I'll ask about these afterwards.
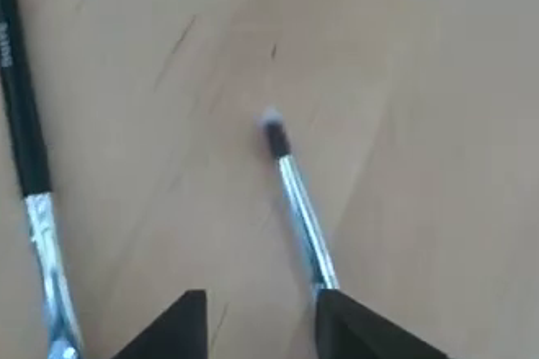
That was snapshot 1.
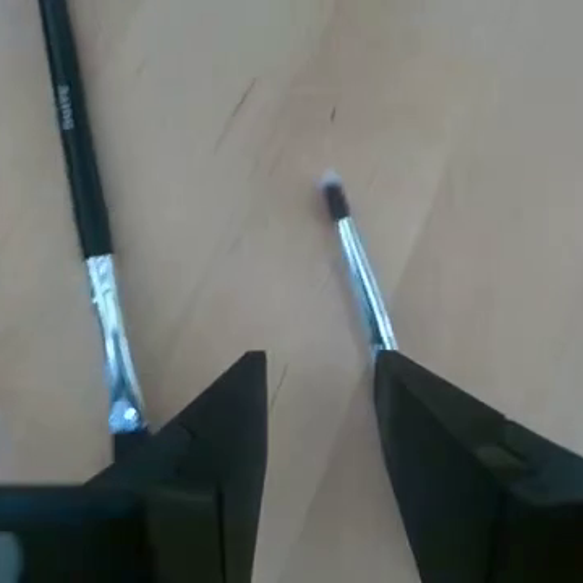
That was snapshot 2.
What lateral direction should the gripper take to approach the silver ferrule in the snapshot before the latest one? left
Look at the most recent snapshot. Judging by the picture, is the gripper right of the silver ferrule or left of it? right
